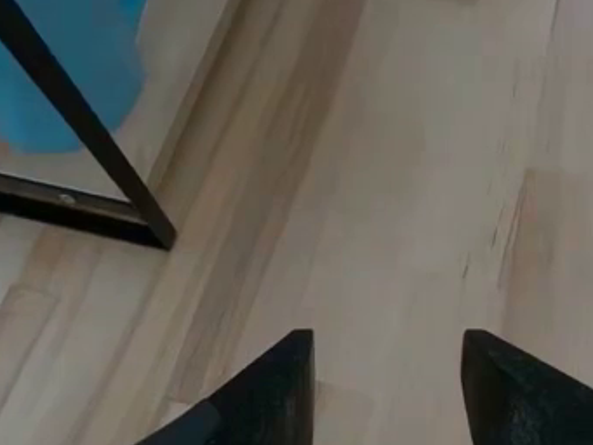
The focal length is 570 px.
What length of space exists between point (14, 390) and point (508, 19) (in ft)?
1.096

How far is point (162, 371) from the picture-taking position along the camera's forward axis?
0.851ft

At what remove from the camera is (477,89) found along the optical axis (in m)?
0.318

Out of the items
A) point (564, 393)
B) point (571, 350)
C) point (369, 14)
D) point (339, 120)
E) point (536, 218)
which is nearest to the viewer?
point (564, 393)

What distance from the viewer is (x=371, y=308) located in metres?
0.264

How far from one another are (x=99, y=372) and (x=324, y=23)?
23.4 cm

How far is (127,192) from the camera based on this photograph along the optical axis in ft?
0.780

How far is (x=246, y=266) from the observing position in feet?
0.918

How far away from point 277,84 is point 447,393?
19.4cm

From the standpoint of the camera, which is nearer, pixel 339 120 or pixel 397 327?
pixel 397 327

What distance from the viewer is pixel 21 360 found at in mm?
268

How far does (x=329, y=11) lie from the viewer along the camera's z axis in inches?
13.90

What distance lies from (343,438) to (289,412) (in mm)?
178

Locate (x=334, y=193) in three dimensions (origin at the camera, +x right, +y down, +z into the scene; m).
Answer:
(0.020, -0.014, 0.294)

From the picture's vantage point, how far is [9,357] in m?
0.269

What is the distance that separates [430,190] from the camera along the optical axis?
291 mm

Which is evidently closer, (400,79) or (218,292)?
(218,292)

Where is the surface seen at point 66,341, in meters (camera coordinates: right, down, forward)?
(-0.107, 0.056, 0.270)

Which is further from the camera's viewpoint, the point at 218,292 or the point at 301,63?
the point at 301,63

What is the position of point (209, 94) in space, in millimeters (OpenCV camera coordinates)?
(-48, -72, 330)

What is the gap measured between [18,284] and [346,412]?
6.77 inches

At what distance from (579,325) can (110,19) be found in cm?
24.2

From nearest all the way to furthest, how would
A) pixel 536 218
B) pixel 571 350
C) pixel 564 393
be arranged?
pixel 564 393 → pixel 571 350 → pixel 536 218
